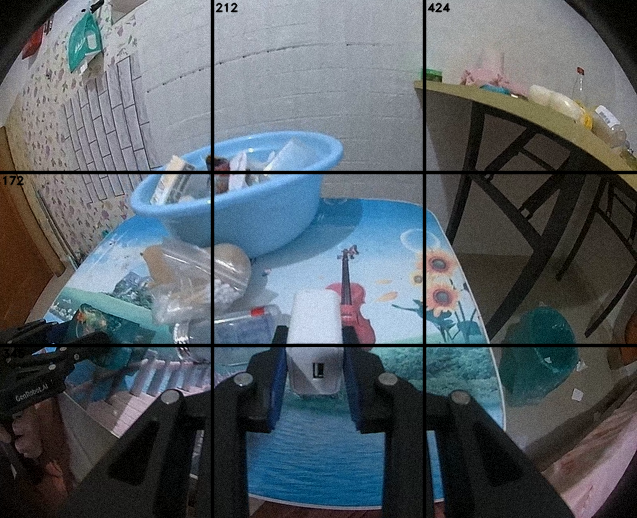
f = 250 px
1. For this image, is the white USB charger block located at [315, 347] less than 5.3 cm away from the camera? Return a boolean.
false
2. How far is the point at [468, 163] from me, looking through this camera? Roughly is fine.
56 cm
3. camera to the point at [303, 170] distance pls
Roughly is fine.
18 cm
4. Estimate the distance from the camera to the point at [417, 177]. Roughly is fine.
74 cm
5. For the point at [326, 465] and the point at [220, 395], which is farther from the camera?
the point at [326, 465]
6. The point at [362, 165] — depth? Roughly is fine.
73 cm
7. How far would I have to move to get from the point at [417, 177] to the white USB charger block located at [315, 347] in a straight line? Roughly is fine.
80 cm
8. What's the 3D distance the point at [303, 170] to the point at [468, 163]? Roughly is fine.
63 cm
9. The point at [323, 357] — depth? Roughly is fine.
10 cm
